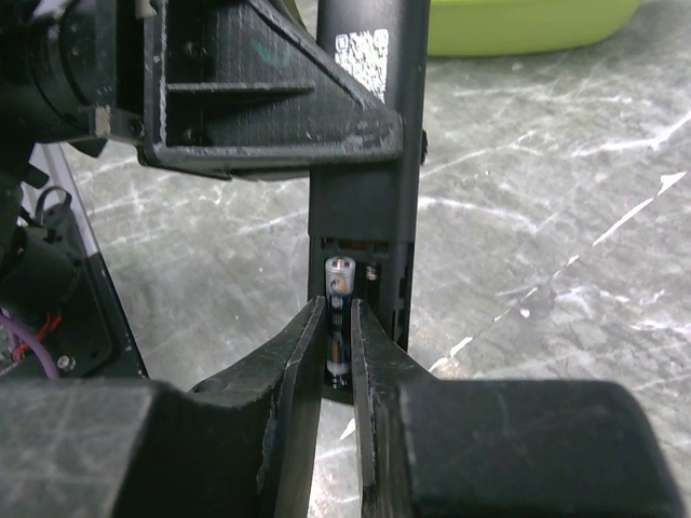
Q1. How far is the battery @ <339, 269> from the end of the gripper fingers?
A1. The separation between the fingertips and the battery @ <339, 269> measures 1.5 centimetres.

